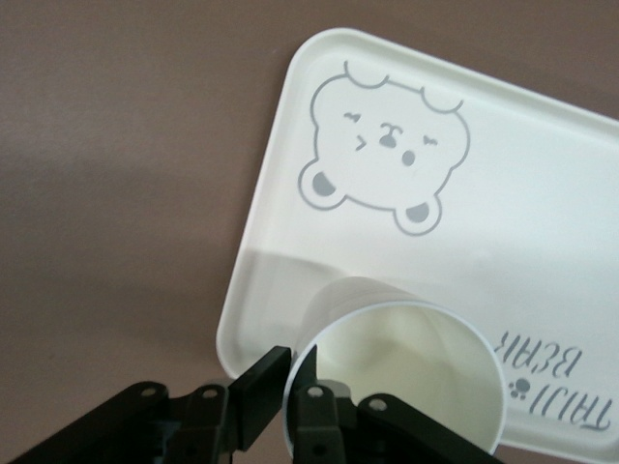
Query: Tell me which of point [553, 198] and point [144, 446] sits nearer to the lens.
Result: Should be point [144, 446].
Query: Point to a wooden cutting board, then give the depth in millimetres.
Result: The camera can't see the wooden cutting board from here.
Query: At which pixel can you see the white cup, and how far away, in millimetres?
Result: [401, 372], 206 mm
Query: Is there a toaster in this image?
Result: No
